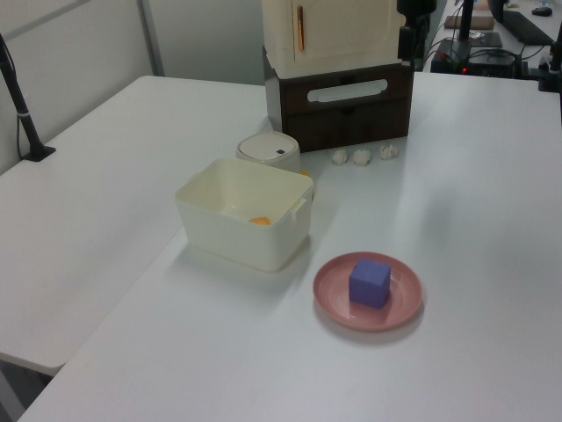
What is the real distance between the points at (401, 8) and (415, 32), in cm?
5.2
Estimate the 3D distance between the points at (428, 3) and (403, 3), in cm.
4.5
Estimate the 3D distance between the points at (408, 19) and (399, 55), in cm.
6.7
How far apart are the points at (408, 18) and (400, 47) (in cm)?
5.4
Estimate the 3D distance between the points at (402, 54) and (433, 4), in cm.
10.4
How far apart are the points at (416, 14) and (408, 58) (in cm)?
8.0
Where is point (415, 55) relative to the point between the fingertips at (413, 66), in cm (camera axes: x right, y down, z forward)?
1.3, -3.0, 2.9
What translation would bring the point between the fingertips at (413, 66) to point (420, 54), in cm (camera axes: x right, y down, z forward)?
2.1, -3.1, 2.4
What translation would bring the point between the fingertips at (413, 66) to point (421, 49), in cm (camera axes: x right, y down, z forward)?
2.1, -3.9, 1.6
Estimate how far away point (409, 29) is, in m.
1.00
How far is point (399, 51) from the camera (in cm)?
102.3
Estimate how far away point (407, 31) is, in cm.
99.8
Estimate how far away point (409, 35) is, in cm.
100.0
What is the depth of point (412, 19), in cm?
101.1
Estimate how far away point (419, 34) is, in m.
1.03
